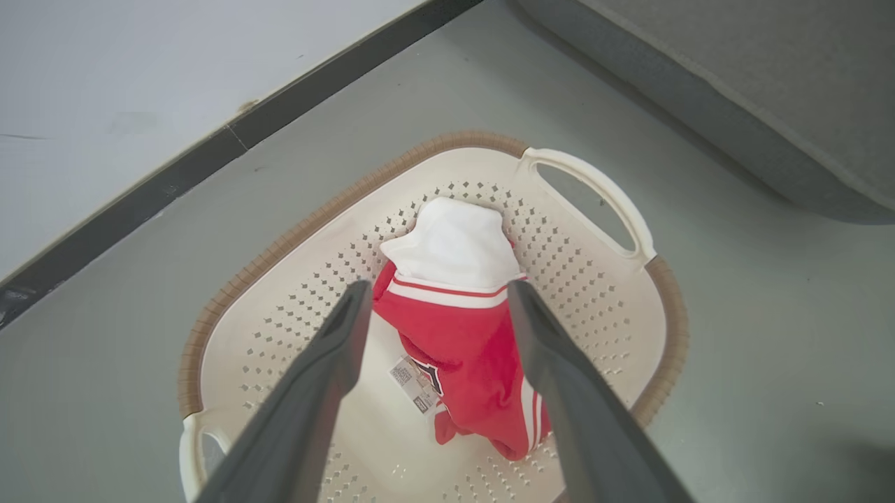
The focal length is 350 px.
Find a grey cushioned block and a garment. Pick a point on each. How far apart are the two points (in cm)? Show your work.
Grey cushioned block: at (806, 179), depth ≈ 31.9 cm
Garment: at (439, 290), depth ≈ 27.0 cm
Difference in the image plane ≈ 36.9 cm
Depth difference = 31.9 − 27.0 = 4.9 cm
Distance = √(difference in the image plane² + depth difference²) = √(36.9² + 4.9²) = 37.2 cm
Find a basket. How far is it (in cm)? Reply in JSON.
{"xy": [604, 283], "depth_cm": 26.2}
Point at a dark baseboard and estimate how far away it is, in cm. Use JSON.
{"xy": [299, 96], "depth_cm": 44.9}
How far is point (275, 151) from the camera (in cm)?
45.1
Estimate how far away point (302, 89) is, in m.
0.441
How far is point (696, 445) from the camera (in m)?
0.316
